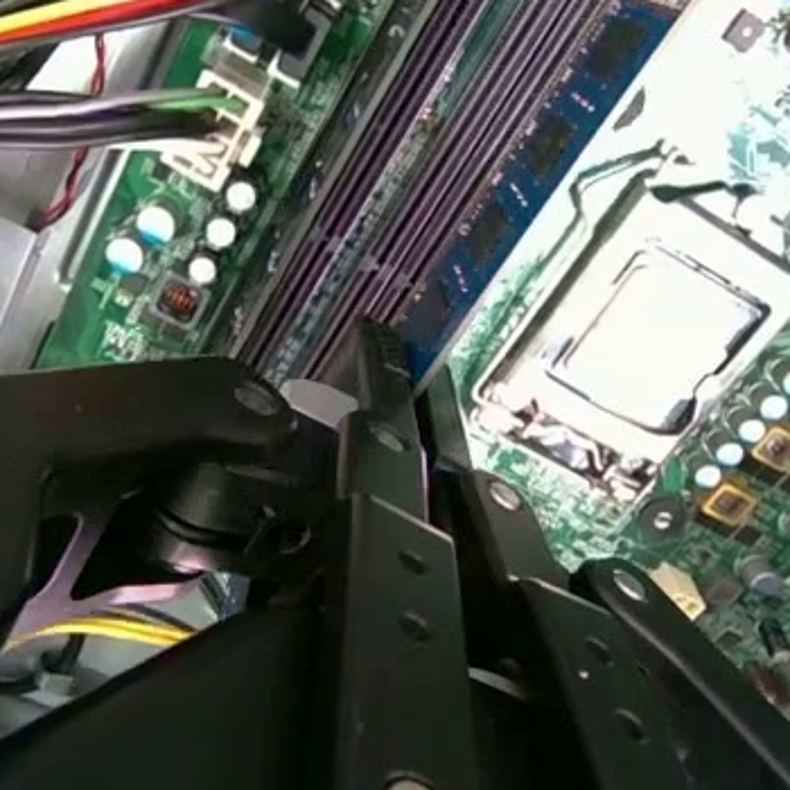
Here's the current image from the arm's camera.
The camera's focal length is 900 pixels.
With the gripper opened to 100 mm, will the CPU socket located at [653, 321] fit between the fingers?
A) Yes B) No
A
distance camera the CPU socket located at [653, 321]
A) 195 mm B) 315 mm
A
